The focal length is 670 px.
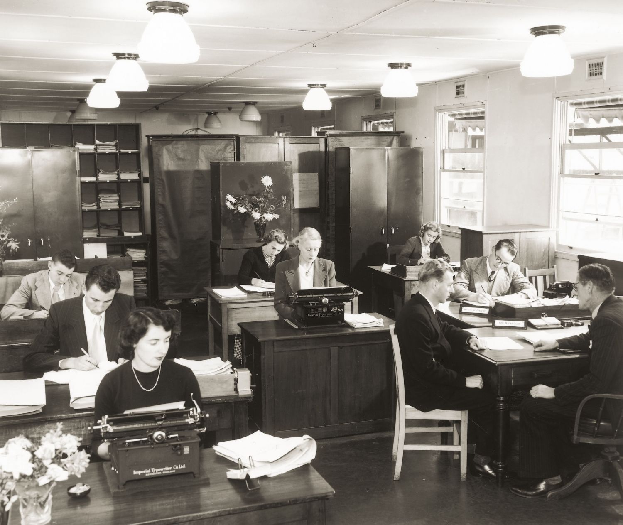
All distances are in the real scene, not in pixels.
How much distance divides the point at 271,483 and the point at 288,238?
20.8 feet

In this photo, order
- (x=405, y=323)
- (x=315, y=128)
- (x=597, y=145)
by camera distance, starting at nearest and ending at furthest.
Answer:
(x=405, y=323), (x=597, y=145), (x=315, y=128)

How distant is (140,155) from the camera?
948cm

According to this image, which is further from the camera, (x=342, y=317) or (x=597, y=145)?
(x=597, y=145)

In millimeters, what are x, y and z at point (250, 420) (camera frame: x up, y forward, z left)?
(-1151, 4848, 443)

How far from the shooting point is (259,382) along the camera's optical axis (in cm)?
465

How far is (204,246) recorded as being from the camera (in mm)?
9484

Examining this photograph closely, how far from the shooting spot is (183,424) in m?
2.45

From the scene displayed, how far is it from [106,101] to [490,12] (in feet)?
13.1

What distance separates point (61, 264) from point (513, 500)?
11.9 feet

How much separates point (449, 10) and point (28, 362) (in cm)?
337

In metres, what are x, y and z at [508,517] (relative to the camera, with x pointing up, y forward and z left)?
(-1.42, 3.71, -1.10)

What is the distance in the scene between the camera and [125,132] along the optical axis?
9.69m

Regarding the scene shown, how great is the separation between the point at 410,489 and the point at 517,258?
135 inches

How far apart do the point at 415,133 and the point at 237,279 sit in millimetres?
3748

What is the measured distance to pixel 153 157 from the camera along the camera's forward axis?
29.9 ft

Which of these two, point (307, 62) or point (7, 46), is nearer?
point (7, 46)

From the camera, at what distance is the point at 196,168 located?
30.6 ft

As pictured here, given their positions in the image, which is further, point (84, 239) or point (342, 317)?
point (84, 239)

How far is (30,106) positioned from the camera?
12.4 metres

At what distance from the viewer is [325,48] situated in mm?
5789

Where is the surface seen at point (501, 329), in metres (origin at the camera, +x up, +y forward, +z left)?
(-0.48, 4.69, -1.34)

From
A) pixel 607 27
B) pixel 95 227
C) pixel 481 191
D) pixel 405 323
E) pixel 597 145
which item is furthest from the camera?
pixel 95 227
